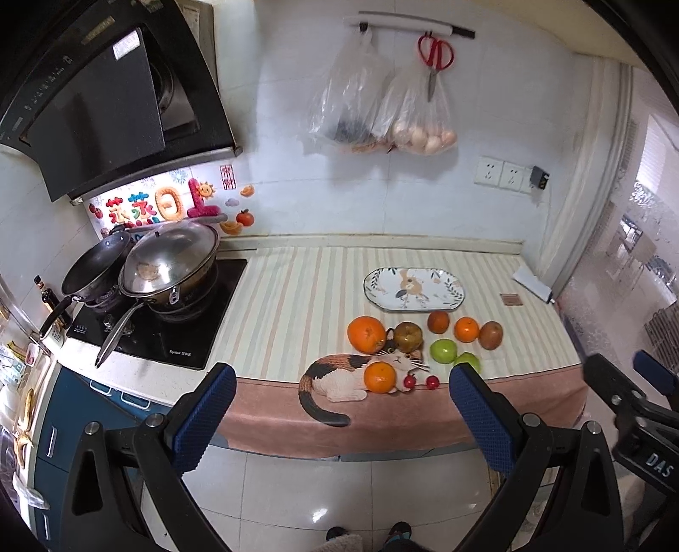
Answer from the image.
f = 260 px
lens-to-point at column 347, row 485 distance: 90.2 cm
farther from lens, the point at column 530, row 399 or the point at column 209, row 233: the point at column 209, row 233
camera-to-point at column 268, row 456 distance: 99.2 cm
